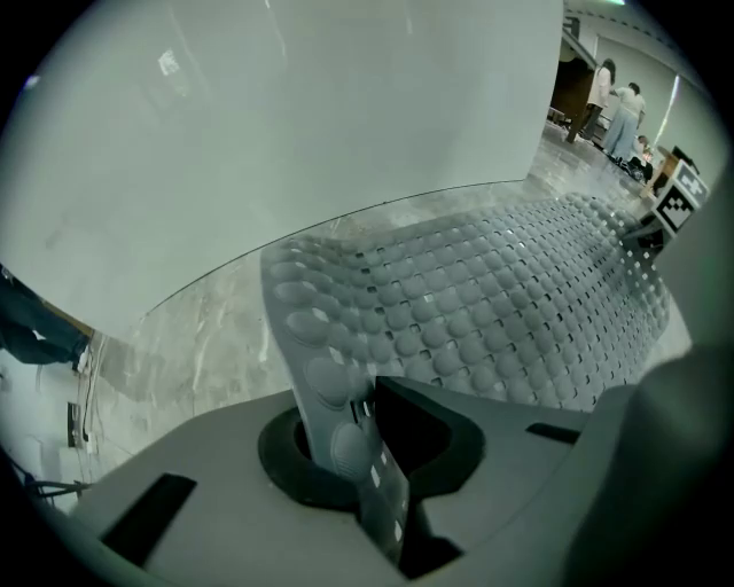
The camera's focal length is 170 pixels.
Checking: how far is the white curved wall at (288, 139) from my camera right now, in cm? 15.1 centimetres
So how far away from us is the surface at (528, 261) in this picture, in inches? 6.9 inches
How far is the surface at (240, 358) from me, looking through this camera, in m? 0.173 metres
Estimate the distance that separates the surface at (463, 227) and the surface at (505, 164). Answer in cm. 20.9 centimetres
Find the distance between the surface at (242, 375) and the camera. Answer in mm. 163 millimetres
